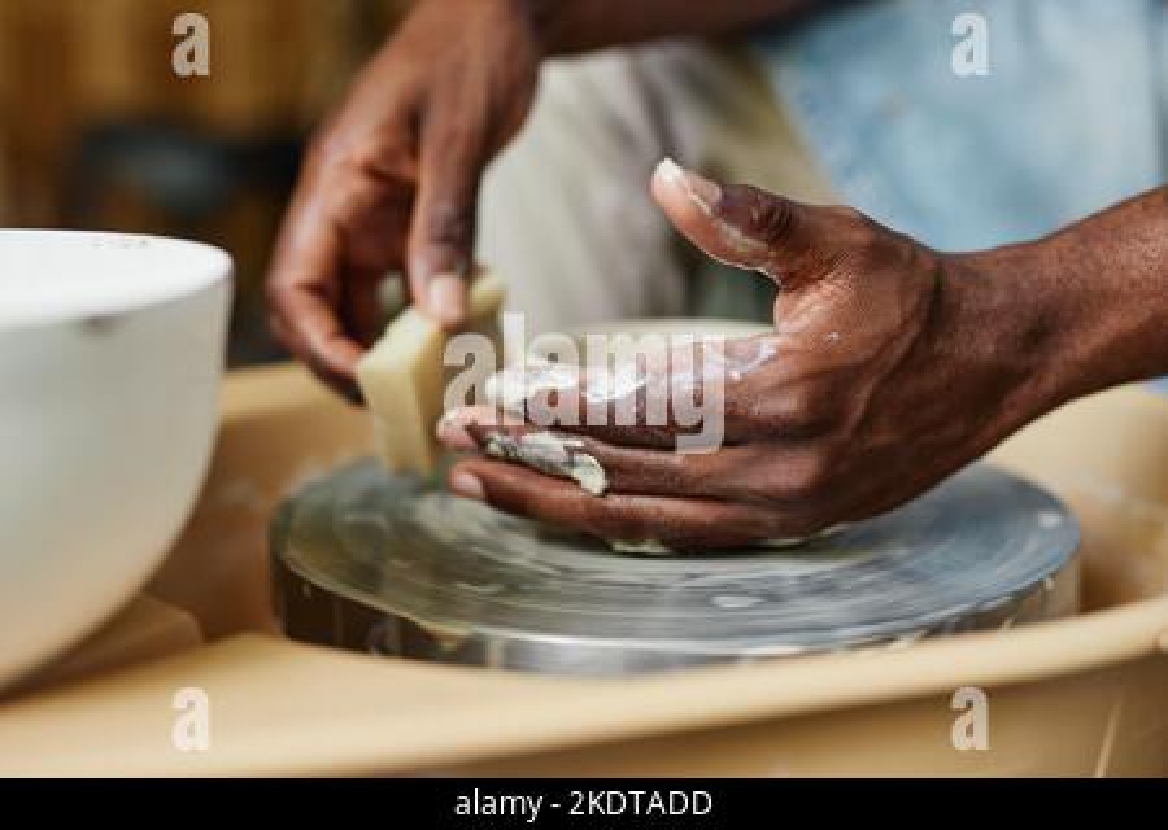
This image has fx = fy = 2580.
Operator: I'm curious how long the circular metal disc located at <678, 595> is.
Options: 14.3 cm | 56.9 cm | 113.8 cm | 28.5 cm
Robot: 28.5 cm
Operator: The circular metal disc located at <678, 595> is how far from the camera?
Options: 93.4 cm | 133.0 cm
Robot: 93.4 cm
